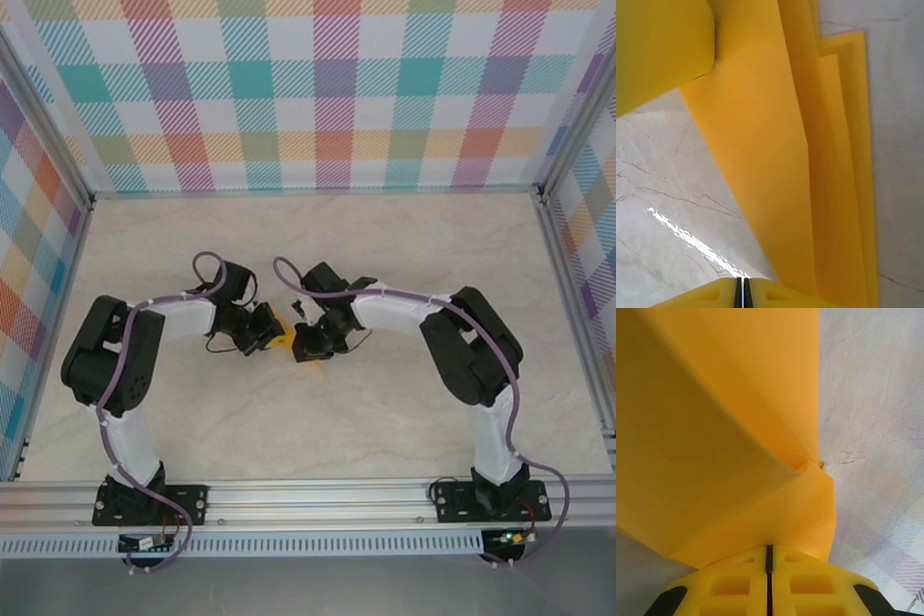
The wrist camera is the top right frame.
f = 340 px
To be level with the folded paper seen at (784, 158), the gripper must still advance 0.2 in.
